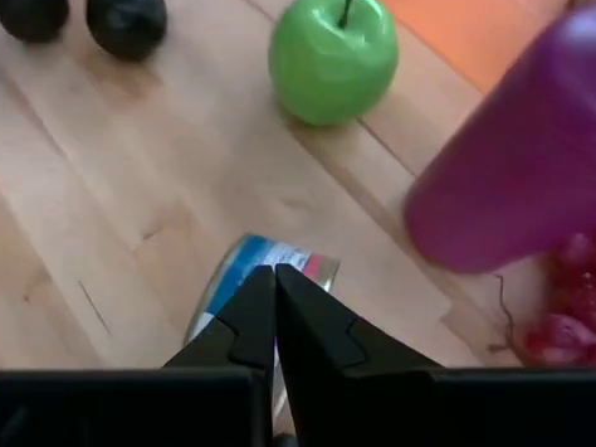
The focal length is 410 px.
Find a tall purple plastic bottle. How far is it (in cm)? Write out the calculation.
Location: (536, 174)
Edges: (507, 72), (582, 229)
Size in the image = sqrt((582 - 507)^2 + (229 - 72)^2) = 174 px
Physical size: about 7.0 cm
Distance = focal length * physical size / size in the image = 410 * 7.0 / 174 = 16.5 cm
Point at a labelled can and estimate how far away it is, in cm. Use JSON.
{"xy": [257, 251], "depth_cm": 17.0}
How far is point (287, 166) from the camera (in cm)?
27.2
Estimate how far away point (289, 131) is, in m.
0.282
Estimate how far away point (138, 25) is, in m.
0.275
